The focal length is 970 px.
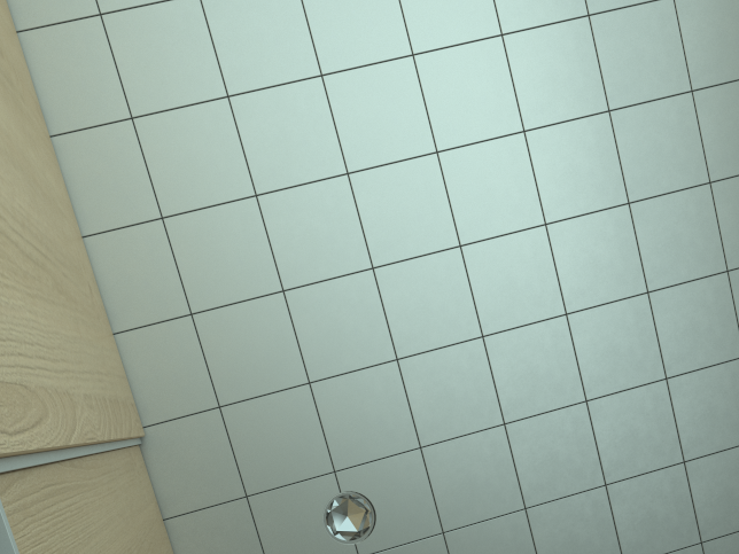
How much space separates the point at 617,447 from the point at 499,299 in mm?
704

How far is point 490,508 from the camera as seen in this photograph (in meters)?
3.50

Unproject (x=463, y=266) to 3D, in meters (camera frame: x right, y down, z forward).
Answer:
(0.33, -0.03, 3.61)

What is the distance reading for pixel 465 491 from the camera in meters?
3.49

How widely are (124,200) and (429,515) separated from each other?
1.48 meters

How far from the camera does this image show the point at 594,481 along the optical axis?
3559 mm

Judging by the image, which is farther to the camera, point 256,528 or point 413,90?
point 413,90

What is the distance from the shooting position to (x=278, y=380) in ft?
11.4

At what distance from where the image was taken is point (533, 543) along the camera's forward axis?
3497 millimetres

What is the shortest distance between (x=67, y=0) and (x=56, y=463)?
6.76ft

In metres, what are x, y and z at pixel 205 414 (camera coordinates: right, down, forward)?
(-0.57, 0.47, 3.42)

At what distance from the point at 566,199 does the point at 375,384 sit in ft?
3.13

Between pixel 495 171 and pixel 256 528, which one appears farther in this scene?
pixel 495 171

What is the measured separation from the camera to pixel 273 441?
11.3ft

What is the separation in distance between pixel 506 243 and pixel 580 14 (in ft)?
2.69

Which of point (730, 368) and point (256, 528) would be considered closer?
point (256, 528)

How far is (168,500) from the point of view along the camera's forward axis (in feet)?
11.0

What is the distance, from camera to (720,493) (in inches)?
142

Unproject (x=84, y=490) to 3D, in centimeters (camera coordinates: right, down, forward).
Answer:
(-62, 45, 210)

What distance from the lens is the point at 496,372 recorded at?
3.57 m

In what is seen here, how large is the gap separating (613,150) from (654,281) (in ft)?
1.58
